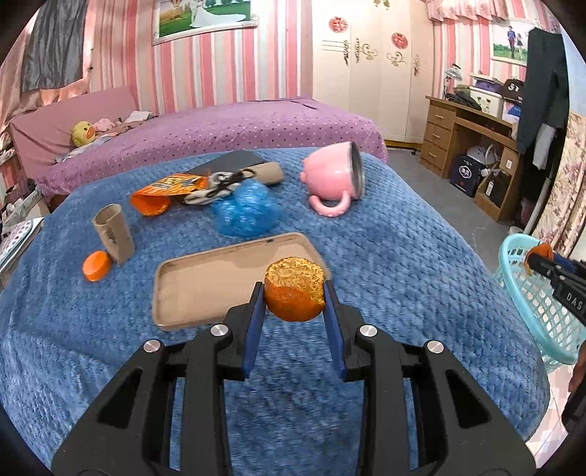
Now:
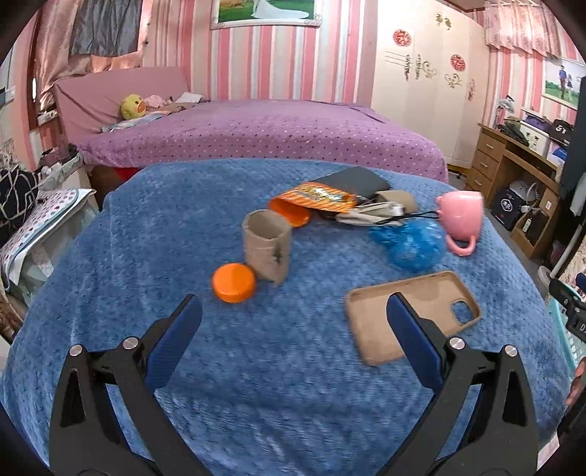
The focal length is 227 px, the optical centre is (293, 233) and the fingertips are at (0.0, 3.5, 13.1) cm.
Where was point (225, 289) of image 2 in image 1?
[88, 271]
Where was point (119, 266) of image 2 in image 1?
[41, 267]
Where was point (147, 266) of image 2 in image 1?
[55, 263]
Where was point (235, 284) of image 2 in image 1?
[94, 266]
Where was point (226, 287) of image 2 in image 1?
[89, 269]
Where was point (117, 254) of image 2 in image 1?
[41, 259]
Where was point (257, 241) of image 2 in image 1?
[98, 229]
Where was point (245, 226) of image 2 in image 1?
[95, 219]
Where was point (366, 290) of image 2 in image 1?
[181, 261]
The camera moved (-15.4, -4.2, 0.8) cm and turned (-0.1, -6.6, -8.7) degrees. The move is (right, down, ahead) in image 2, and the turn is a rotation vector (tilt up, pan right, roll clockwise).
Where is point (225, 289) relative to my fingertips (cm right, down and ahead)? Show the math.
In image 1: (88, 271)
Lens distortion: too large to triangulate
Depth by eye: about 19.1 cm
Right of the camera: about -6.0 cm
Down from the camera: about 5.0 cm
Offset = (right, down, depth) - fingertips = (-6.0, 5.0, 19.1) - (0.0, 3.5, 13.1) = (-6.0, 1.5, 6.0) cm
Would closing now pinch that exact spot? no
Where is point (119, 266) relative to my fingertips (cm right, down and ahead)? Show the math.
In image 1: (41, 267)
Lens distortion: too large to triangulate
Depth by eye: about 20.0 cm
Right of the camera: about -19.7 cm
Down from the camera: about 3.7 cm
Offset = (right, down, depth) - fingertips = (-19.7, 3.7, 20.0) - (0.0, 3.5, 13.1) = (-19.7, 0.2, 6.9) cm
Would closing now pinch that exact spot? no
